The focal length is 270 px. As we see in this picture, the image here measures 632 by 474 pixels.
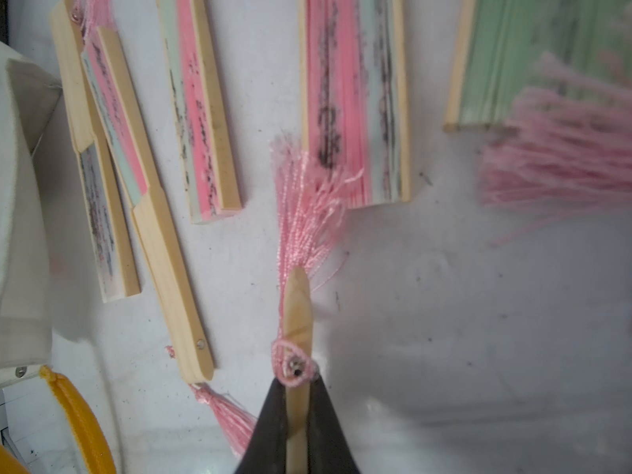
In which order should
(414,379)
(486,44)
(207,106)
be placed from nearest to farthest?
(486,44)
(414,379)
(207,106)

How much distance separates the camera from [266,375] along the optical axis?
0.121 metres

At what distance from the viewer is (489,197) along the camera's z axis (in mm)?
74

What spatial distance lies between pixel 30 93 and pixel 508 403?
347 millimetres

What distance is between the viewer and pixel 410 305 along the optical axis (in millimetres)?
88

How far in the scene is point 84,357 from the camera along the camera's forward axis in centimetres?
23.1

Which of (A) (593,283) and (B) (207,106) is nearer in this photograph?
(A) (593,283)

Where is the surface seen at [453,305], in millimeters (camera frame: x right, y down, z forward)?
(40, 19, 82)

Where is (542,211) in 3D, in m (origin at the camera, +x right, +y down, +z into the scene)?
(0.056, -0.006, 0.070)

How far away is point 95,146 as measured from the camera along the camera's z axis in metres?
0.174

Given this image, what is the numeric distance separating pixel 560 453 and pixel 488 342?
0.095 feet

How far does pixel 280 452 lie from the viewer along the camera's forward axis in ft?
0.207

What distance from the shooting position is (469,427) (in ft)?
0.271

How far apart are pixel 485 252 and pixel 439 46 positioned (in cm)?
5.5

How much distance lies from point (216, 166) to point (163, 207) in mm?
58

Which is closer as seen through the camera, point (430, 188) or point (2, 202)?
point (430, 188)

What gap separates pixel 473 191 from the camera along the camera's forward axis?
3.01 inches

